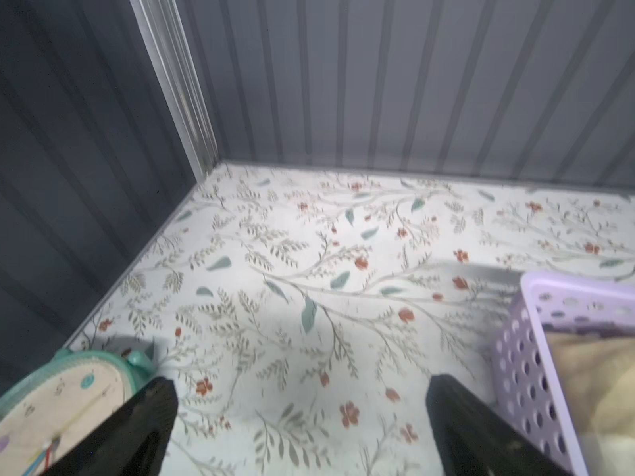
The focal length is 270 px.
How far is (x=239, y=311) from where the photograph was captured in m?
0.281

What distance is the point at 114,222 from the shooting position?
1.092ft

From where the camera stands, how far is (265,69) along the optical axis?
15.56 inches

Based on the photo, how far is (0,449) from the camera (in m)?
0.170

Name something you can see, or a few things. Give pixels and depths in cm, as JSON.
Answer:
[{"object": "basket", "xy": [524, 370], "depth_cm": 19.1}]

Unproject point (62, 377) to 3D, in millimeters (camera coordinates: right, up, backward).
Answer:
(-207, -106, -201)

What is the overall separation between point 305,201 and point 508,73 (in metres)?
0.303

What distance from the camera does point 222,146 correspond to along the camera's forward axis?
497mm

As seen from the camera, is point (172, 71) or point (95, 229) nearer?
point (95, 229)

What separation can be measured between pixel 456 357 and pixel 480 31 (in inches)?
13.74

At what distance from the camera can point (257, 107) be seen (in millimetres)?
435

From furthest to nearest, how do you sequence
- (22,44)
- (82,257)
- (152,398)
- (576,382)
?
(82,257) > (22,44) > (576,382) > (152,398)

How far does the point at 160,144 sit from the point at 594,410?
0.514 meters

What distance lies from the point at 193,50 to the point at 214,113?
90 millimetres

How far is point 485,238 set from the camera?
1.141 feet

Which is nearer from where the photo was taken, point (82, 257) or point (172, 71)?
point (82, 257)

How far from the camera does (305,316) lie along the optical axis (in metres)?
0.277

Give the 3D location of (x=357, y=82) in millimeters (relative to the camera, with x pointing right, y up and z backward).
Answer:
(56, 209, -388)
